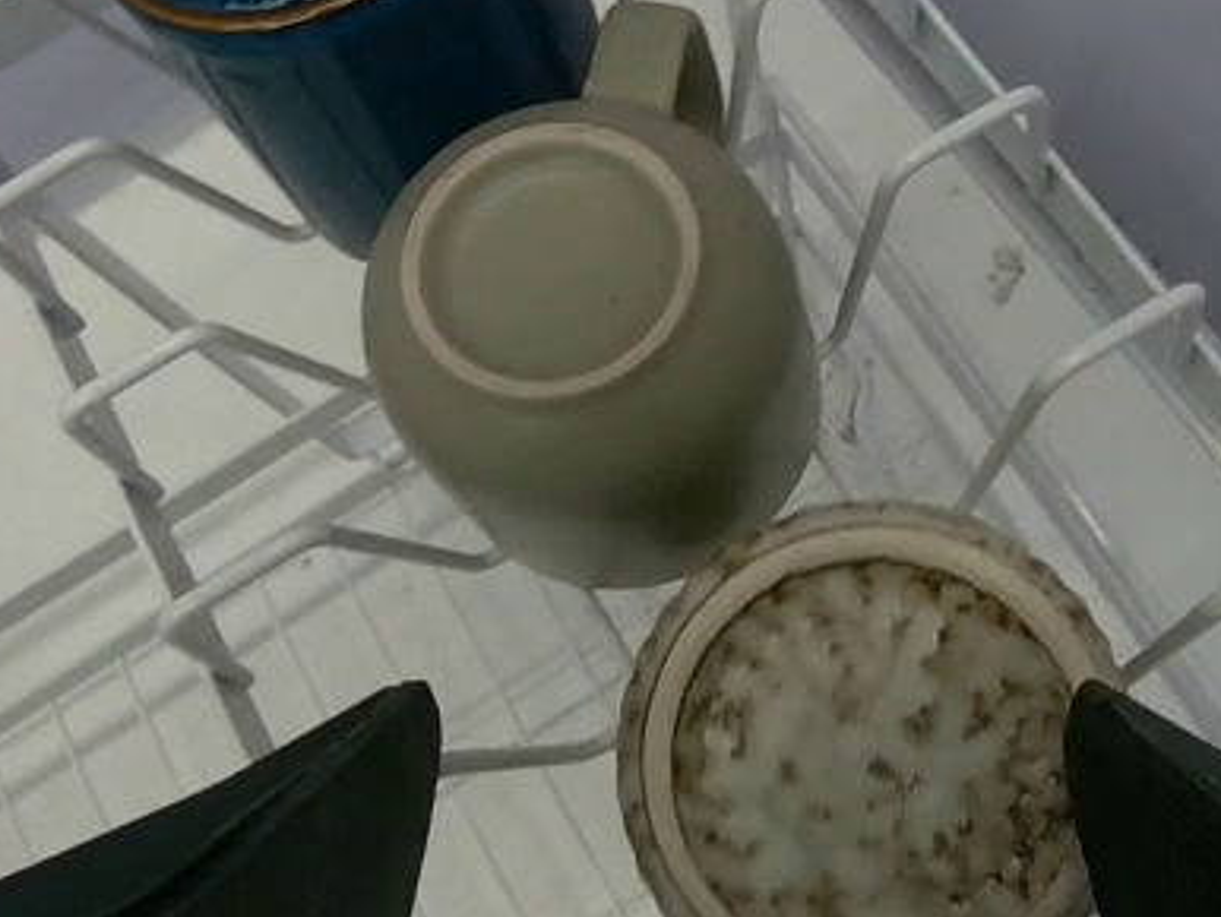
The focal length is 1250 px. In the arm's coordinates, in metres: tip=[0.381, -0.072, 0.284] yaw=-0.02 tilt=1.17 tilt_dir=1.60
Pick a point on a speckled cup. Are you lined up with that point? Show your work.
Speckled cup: pixel (846, 814)
Where the gripper would land, going straight down: (744, 684)
Gap right in the picture: about 0.011 m
Gap up in the picture: about -0.016 m
Picture right, in the arm's axes = (cos(yaw), sin(yaw)) = (cos(-0.02), sin(-0.02)) = (1.000, -0.020)
Picture up, in the arm's axes = (-sin(yaw), cos(yaw)) = (0.020, 1.000)
Move = gap right * picture right + gap up * picture up = 0.011 * (1.000, -0.020) + (-0.016) * (0.020, 1.000) = (0.011, -0.016) m
Goal = tip + move = (0.381, -0.072) + (0.011, -0.016) = (0.392, -0.088) m
Length of the move = sqrt(0.011^2 + (-0.016)^2) = 0.019 m
Lined up (within 0.02 m)? 0.019 < 0.02, so yes
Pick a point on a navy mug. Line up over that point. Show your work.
Navy mug: pixel (355, 42)
Where the gripper would land, going straight down: (744, 684)
Gap right in the picture: about -0.053 m
Gap up in the picture: about 0.087 m
Picture right, in the arm's axes = (cos(yaw), sin(yaw)) = (cos(-0.02), sin(-0.02)) = (1.000, -0.020)
Picture up, in the arm's axes = (-sin(yaw), cos(yaw)) = (0.020, 1.000)
Move = gap right * picture right + gap up * picture up = -0.053 * (1.000, -0.020) + 0.087 * (0.020, 1.000) = (-0.051, 0.088) m
Goal = tip + move = (0.381, -0.072) + (-0.051, 0.088) = (0.330, 0.016) m
Length of the move = sqrt((-0.051)^2 + 0.088^2) = 0.102 m
Lined up before moving (within 0.02 m)? 0.102 >= 0.02, so no
